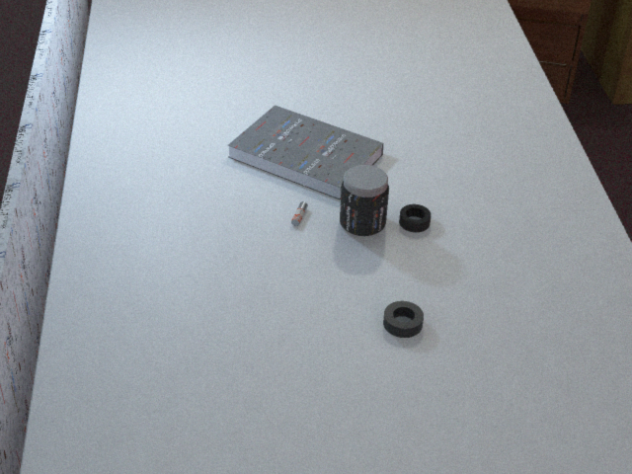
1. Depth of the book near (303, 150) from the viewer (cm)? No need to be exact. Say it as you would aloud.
one hundred seventy-nine centimetres
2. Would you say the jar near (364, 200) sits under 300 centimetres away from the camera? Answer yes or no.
yes
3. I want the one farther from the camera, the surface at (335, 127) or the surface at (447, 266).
the surface at (335, 127)
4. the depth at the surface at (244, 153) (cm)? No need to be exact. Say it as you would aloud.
one hundred seventy-nine centimetres
